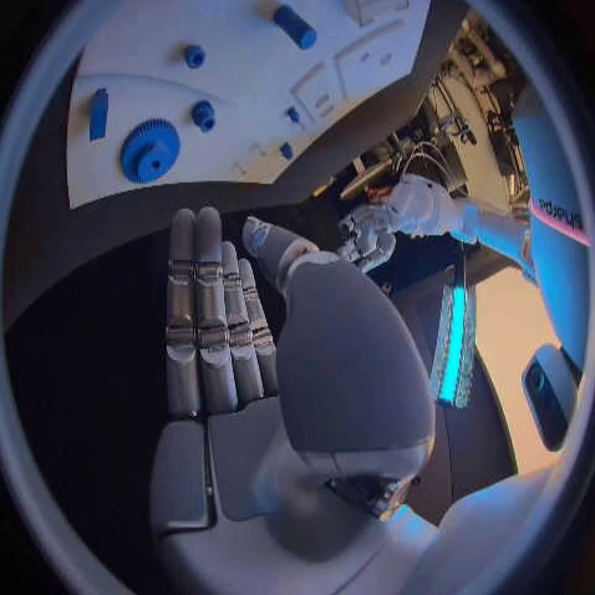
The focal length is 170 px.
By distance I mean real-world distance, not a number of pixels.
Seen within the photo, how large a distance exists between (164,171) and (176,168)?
0.131 ft

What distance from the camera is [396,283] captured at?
2506 mm

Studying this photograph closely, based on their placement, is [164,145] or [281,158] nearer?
[164,145]

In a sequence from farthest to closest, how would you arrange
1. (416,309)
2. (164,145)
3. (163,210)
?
(416,309)
(163,210)
(164,145)

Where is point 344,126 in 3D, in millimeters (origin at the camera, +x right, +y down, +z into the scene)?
(110, -317, 302)

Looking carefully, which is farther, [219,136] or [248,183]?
[248,183]

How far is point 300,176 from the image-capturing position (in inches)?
18.33

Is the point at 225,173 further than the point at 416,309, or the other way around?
the point at 416,309

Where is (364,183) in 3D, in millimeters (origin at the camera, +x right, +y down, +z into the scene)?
(672, -913, 1458)

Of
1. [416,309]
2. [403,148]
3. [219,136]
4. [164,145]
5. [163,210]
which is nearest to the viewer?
[164,145]

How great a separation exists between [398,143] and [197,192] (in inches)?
56.92

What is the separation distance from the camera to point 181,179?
0.171 m

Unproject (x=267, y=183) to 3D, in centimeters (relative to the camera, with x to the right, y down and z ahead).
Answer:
(-7.5, -22.9, 37.9)

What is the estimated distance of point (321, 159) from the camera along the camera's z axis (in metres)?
0.431

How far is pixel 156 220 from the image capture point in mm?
200

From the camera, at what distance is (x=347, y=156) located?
0.518 m

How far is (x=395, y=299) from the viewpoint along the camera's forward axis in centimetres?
249.5

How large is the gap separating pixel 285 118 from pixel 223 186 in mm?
148

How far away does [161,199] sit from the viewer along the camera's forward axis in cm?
17.4

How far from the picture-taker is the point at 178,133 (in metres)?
0.105

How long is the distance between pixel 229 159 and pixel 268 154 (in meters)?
0.085

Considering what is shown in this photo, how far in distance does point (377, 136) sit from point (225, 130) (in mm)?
561

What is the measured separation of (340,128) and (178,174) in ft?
1.142
